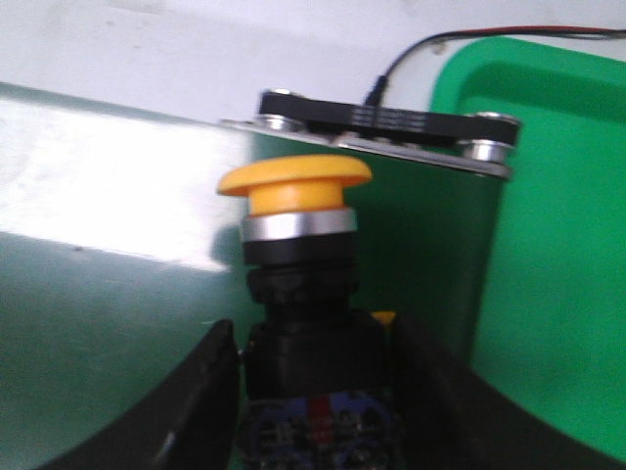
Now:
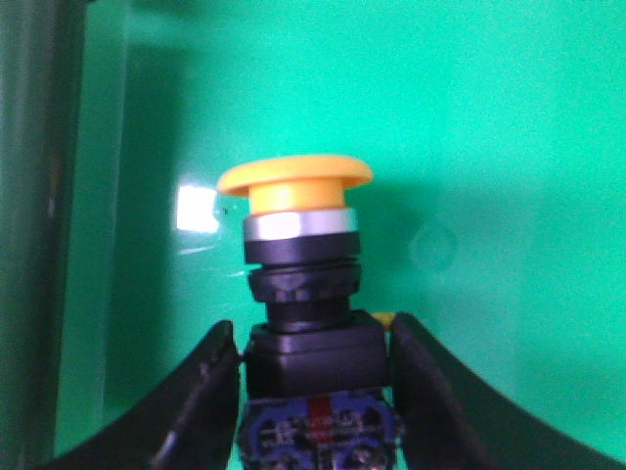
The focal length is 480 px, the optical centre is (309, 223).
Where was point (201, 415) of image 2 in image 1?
on the gripper
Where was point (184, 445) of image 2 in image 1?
on the gripper
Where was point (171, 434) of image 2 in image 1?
on the gripper
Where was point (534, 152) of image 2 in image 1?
out of view
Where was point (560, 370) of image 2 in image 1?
out of view
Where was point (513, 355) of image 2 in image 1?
out of view
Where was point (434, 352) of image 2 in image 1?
on the gripper
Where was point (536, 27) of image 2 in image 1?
out of view
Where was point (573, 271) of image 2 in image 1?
out of view
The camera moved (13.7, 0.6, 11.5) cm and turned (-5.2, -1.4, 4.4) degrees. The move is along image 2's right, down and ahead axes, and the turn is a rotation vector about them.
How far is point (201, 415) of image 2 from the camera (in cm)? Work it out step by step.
Match in image 1: it moves with the camera, so can't triangulate
Estimated depth ≈ 7.9 cm
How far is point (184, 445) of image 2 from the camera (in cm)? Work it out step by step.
Match in image 1: it moves with the camera, so can't triangulate
Estimated depth ≈ 6.8 cm
